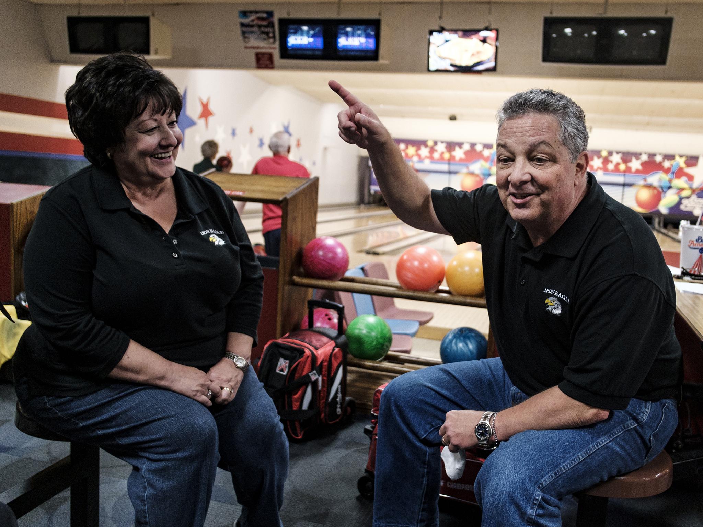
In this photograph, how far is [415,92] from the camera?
10133 mm

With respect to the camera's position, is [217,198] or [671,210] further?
[671,210]

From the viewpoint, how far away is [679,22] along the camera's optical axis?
4.50 metres

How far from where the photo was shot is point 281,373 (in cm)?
218

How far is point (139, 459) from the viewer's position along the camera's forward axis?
122cm

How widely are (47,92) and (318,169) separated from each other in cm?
824

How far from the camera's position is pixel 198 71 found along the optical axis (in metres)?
7.80

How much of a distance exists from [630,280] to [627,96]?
8705 millimetres

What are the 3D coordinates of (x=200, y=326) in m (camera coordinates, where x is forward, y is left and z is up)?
(1.33, 0.34, -0.14)

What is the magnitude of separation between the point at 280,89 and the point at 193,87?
10.8 feet

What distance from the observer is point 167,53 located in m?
5.27

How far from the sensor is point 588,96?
28.6ft

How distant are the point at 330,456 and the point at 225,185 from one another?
1311 millimetres

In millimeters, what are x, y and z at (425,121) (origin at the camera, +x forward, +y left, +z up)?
(15586, -1922, 3696)

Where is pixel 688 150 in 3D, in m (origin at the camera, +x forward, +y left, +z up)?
(13.21, -7.45, 2.50)

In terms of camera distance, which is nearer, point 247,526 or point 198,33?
point 247,526

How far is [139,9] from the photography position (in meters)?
5.44

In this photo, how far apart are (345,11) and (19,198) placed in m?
3.32

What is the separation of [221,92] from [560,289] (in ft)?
26.3

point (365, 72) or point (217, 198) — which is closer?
point (217, 198)

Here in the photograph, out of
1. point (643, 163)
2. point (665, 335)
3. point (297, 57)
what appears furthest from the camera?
point (643, 163)

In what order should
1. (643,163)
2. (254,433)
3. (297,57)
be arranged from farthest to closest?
(643,163), (297,57), (254,433)

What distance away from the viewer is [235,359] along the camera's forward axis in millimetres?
1414
